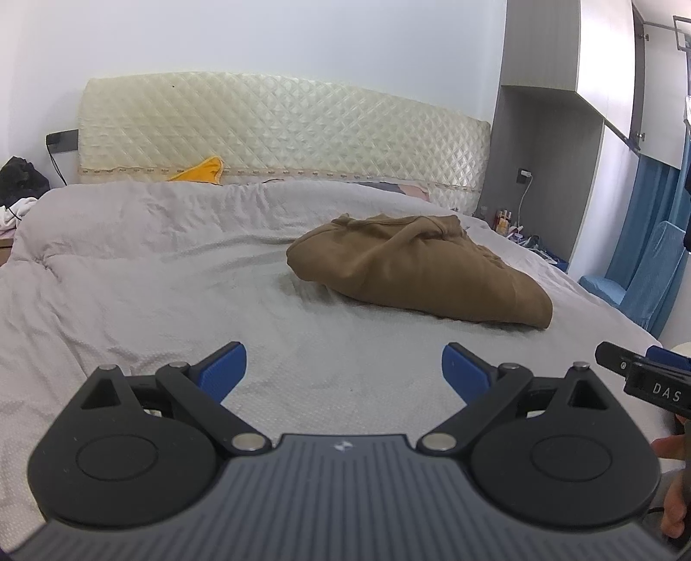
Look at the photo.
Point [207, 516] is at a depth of 3.9 cm.
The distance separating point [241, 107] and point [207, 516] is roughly 127.2 cm.
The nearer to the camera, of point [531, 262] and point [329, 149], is point [531, 262].
